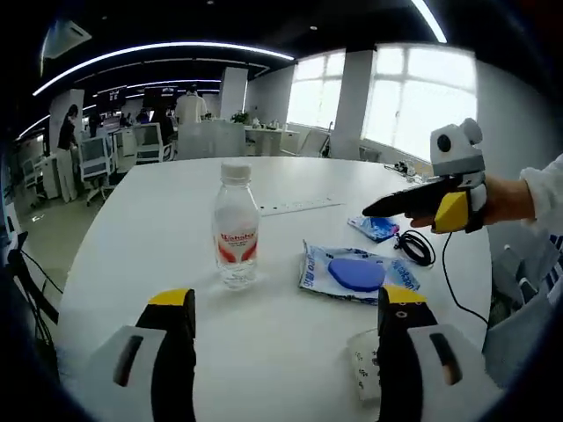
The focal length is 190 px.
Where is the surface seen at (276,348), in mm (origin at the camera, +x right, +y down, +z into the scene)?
(-12, 162, 171)

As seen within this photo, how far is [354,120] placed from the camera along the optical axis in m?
2.698

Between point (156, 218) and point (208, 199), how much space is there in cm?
15.6

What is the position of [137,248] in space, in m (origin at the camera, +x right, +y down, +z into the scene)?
(-0.281, 0.073, 0.260)

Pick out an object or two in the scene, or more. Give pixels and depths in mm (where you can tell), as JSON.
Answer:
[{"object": "blue packet", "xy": [352, 272], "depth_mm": 286}, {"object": "white table", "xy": [131, 238], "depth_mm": 276}, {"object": "coiled black cable", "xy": [414, 248]}, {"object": "paper cup", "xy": [362, 364]}, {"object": "small blue pack", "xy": [376, 229], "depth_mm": 430}, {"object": "clear water bottle", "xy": [235, 227]}]

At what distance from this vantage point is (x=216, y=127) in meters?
1.010

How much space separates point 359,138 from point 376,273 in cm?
290.4

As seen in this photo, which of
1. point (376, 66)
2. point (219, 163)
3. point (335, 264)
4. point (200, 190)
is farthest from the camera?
point (376, 66)

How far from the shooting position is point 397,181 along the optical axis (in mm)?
1040

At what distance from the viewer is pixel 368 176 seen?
992 millimetres

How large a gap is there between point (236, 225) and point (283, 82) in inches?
214.59

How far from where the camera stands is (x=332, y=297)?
0.250 meters

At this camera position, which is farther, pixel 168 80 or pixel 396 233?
pixel 168 80

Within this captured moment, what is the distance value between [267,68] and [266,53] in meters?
1.419

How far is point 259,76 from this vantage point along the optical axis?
5265 millimetres

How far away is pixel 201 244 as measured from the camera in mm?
313

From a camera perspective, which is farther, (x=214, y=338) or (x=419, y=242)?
(x=419, y=242)

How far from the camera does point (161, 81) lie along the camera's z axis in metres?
3.518
